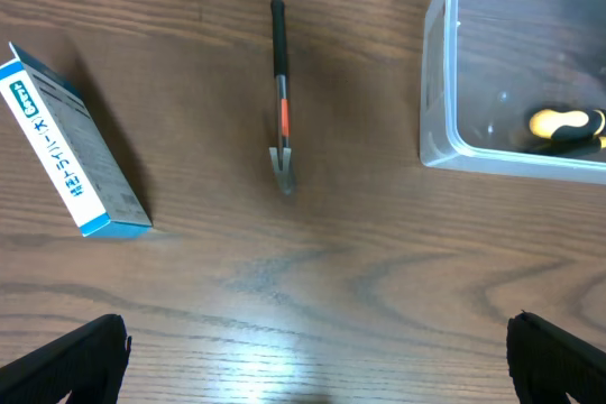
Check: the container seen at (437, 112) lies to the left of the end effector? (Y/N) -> N
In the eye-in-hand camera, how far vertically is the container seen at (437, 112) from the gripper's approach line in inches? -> up by 0.4 inches
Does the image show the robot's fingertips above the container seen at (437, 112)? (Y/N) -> N
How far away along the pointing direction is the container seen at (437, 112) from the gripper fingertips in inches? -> 8.6 inches
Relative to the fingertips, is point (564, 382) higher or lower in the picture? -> lower
